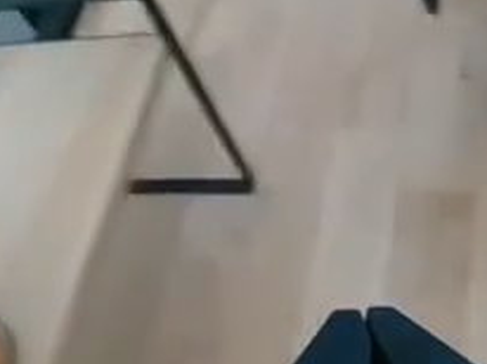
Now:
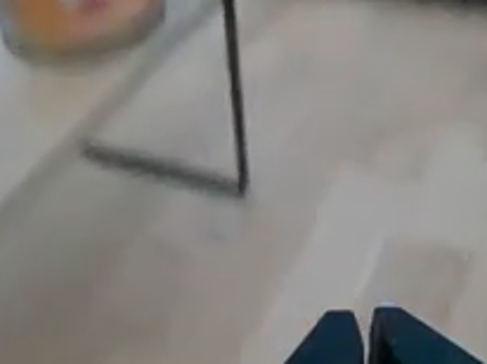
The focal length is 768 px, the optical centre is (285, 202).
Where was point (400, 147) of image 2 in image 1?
[382, 90]
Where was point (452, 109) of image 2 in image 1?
[421, 30]
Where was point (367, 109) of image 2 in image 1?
[340, 56]
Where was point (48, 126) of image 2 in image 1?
[62, 264]
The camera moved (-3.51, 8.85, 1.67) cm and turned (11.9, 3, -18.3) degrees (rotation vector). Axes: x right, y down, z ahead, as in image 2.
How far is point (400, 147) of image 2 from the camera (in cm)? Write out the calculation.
Match in image 1: (382, 90)
Lens distortion: small
Corrected for the turn = (382, 90) rotated by (-11.9, -3, 18.3) degrees = (346, 277)
Parallax in y = 277 - 147 = 130 px
Pixels from centre = 277 - 202 = 75 px
Depth = (focal length * move down - pixels from centre * move ahead) / parallax = (768 * 8.85 - 75 * 1.67) / 130 = (6796.8 - 125.25) / 130 = 6671.55 / 130 = 51.3 cm
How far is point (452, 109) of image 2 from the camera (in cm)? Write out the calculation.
Match in image 1: (421, 30)
Lens distortion: small
Corrected for the turn = (421, 30) rotated by (-11.9, -3, 18.3) degrees = (399, 234)
Parallax in y = 234 - 109 = 125 px
Pixels from centre = 234 - 202 = 32 px
Depth = (focal length * move down - pixels from centre * move ahead) / parallax = (768 * 8.85 - 32 * 1.67) / 125 = (6796.8 - 53.44) / 125 = 6743.36 / 125 = 53.9 cm
